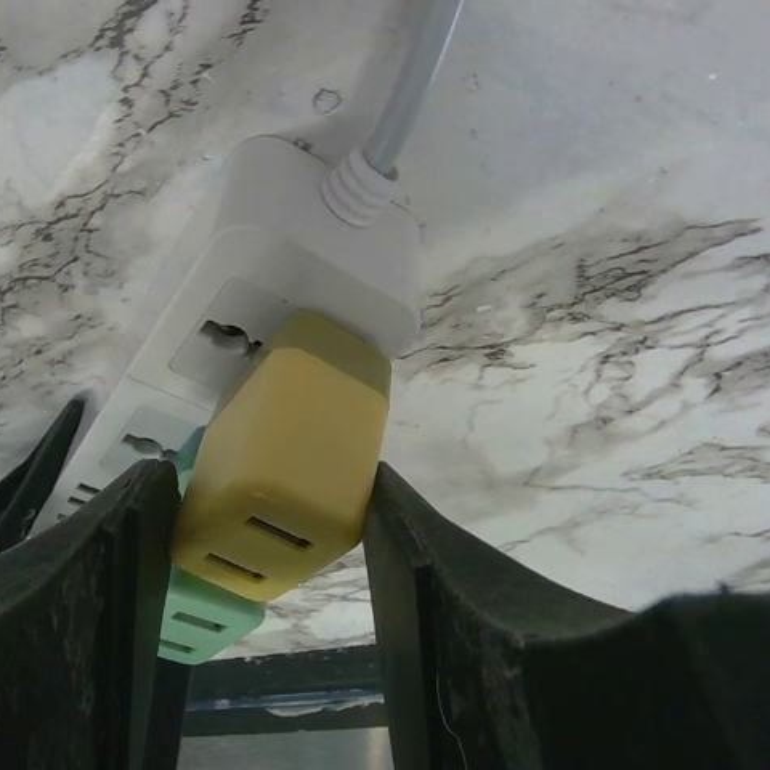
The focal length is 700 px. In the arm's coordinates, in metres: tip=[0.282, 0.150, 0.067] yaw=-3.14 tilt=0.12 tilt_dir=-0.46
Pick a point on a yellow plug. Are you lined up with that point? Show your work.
Yellow plug: pixel (278, 493)
Spot straight below the gripper: (265, 477)
Offset right in the image ≈ 0.006 m
Offset up in the image ≈ 0.019 m (as if seen from straight overhead; perspective puts the point's pixel below the landing spot)
Image right, in the arm's axes = (cos(yaw), sin(yaw)) = (cos(-3.14), sin(-3.14)) = (-1.000, -0.002)
Image up, in the arm's axes = (-sin(yaw), cos(yaw)) = (0.002, -1.000)
Move = offset right × image right + offset up × image up = 0.006 × (-1.000, -0.002) + 0.019 × (0.002, -1.000) = (-0.006, -0.019) m
Goal = tip + move = (0.282, 0.150) + (-0.006, -0.019) = (0.276, 0.131) m
Distance to move = √((-0.006)² + (-0.019)²) = 0.01992 m
Lined up (within 0.02 m)? 0.01992 < 0.02, so yes
